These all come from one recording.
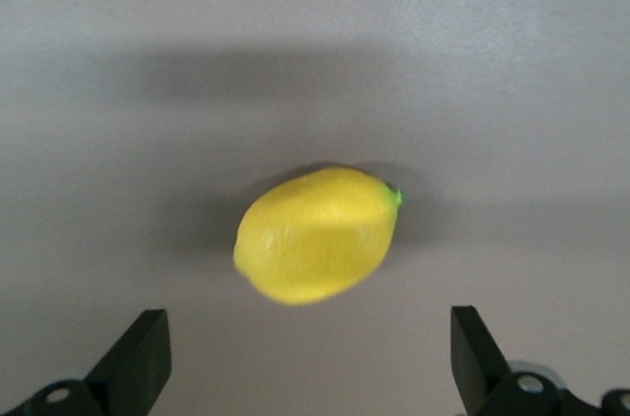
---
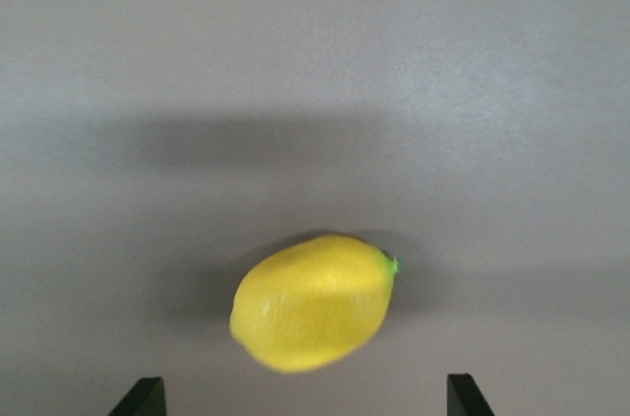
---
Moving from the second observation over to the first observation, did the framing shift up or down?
down
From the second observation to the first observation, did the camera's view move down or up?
down
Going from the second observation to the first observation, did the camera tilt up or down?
down
